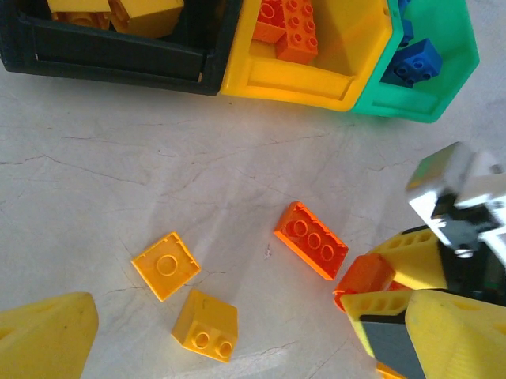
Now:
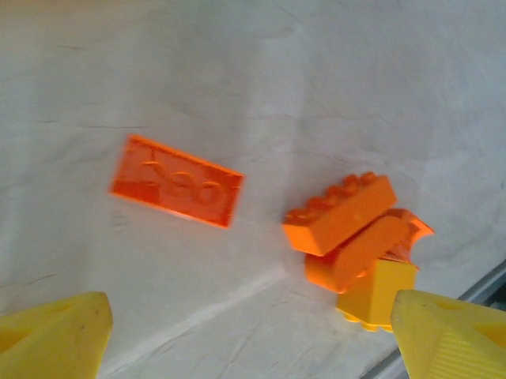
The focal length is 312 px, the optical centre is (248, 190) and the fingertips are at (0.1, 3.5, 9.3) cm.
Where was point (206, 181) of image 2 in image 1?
[327, 244]
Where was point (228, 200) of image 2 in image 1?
[336, 261]
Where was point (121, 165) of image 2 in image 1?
[286, 216]
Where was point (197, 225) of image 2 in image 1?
[312, 271]
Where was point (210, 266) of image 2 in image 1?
[310, 303]
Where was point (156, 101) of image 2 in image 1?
[306, 185]
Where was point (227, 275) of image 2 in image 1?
[317, 313]
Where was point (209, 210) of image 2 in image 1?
[325, 263]
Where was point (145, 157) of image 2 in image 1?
[298, 217]
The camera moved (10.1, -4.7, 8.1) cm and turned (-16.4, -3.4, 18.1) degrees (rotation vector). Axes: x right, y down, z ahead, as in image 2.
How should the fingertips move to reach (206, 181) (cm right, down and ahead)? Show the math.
In image 1: (327, 244)
Lens distortion: small
Corrected for the turn = (327, 244) rotated by (16.4, 3.4, -18.1) degrees = (346, 125)
Parallax in x = 346 − 206 = 140 px
Pixels from centre = 346 − 248 = 98 px
Depth = (focal length × move right − pixels from centre × move ahead) / parallax = (312 × 10.1 − 98 × 8.1) / 140 = (3151.2 − 793.8) / 140 = 2357.4 / 140 = 16.8 cm
Right of the camera = (x − centre x) × depth / focal length = (206 − 248) × 16.8 / 312 = -2.3 cm
Down from the camera = (y − centre y) × depth / focal length = (181 − 190) × 16.8 / 312 = -0.5 cm
From the fingertips = (right, down, depth) − fingertips = (-2.3, -0.5, 16.8) − (0.1, 3.5, 9.3) = (-2.4, -4.0, 7.5) cm
If I closed now, would that point be between the fingertips? no
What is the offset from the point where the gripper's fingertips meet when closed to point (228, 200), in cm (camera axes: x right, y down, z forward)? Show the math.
In image 1: (336, 261)
Lens distortion: small
Corrected for the turn = (336, 261) rotated by (16.4, 3.4, -18.1) degrees = (359, 138)
Parallax in x = 359 − 228 = 131 px
Pixels from centre = 359 − 248 = 111 px
Depth = (focal length × move right − pixels from centre × move ahead) / parallax = (312 × 10.1 − 111 × 8.1) / 131 = (3151.2 − 899.1) / 131 = 2252.1 / 131 = 17.2 cm
Right of the camera = (x − centre x) × depth / focal length = (228 − 248) × 17.2 / 312 = -1.1 cm
Down from the camera = (y − centre y) × depth / focal length = (200 − 190) × 17.2 / 312 = 0.6 cm
From the fingertips = (right, down, depth) − fingertips = (-1.1, 0.6, 17.2) − (0.1, 3.5, 9.3) = (-1.2, -2.9, 7.9) cm
If I closed now, would that point be between the fingertips? no
